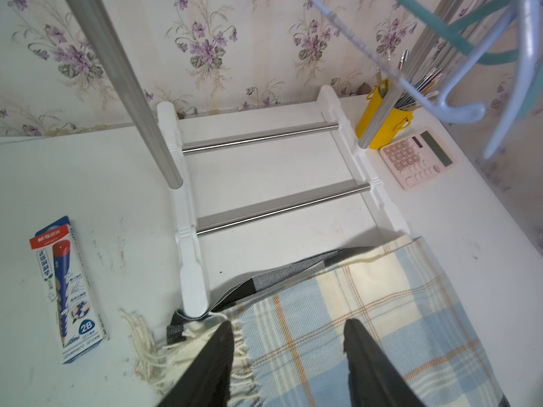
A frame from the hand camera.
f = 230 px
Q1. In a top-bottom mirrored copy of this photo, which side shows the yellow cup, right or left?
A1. Right

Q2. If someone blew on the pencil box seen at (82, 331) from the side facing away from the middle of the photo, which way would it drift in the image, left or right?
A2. Right

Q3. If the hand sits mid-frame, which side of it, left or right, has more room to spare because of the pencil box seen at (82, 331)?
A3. Right

